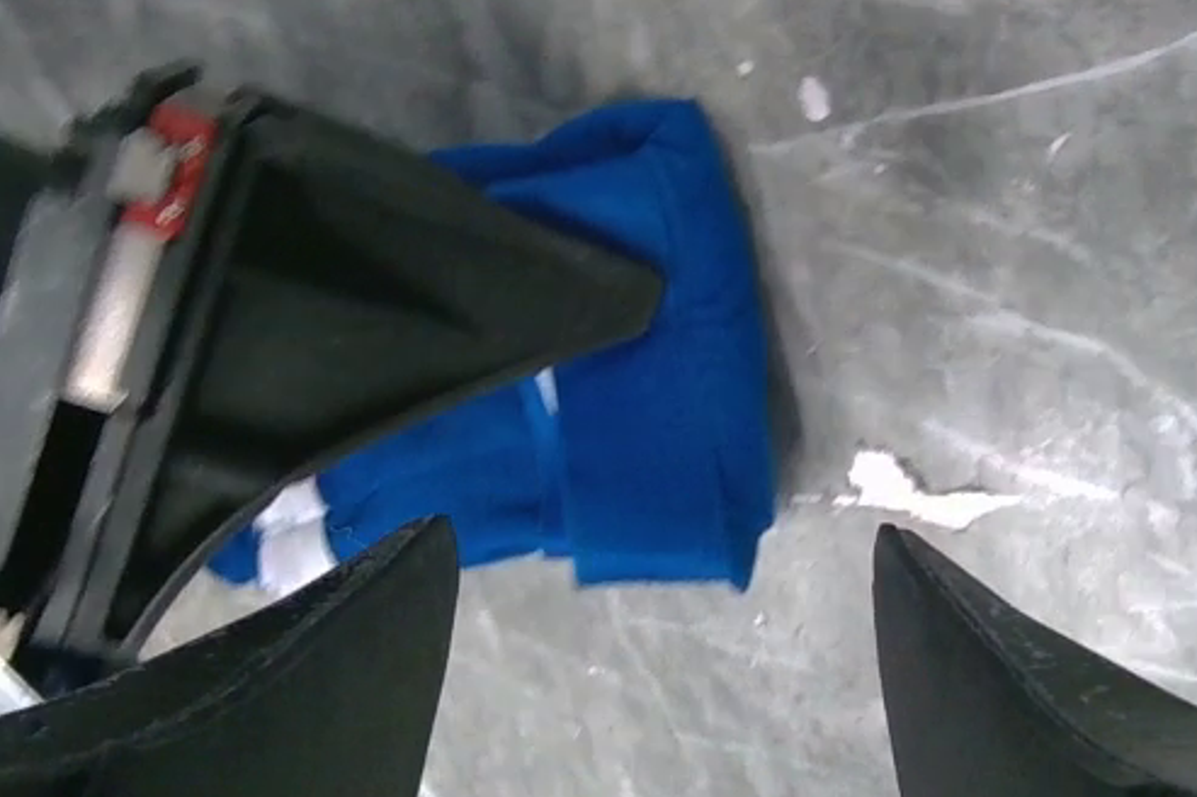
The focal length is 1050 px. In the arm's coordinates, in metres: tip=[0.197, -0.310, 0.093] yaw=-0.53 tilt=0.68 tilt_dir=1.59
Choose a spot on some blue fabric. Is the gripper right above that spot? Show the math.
Blue fabric: at (620, 482)
Where the gripper would land: (834, 390)
Error right in the picture ≈ -0.031 m
Error up in the picture ≈ -0.012 m
Picture right, in the arm's axes = (cos(yaw), sin(yaw)) = (cos(-0.53), sin(-0.53)) = (0.863, -0.506)
Picture up, in the arm's axes = (-sin(yaw), cos(yaw)) = (0.506, 0.863)
Move = error right · picture right + error up · picture up = -0.031 · (0.863, -0.506) + (-0.012) · (0.506, 0.863) = (-0.033, 0.005) m
New position = tip + move = (0.197, -0.310) + (-0.033, 0.005) = (0.164, -0.305) m
Length of the move = √((-0.033)² + 0.005²) = 0.033 m
Lined up (within 0.02 m)? 0.033 ≥ 0.02, so no
